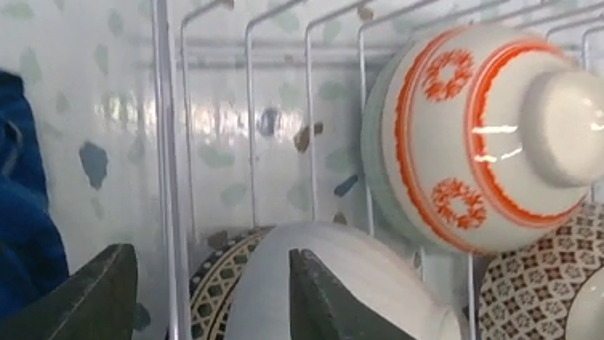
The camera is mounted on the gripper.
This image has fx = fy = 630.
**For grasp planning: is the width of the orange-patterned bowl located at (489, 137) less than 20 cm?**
Yep

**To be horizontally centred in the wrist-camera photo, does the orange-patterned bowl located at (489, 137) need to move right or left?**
left

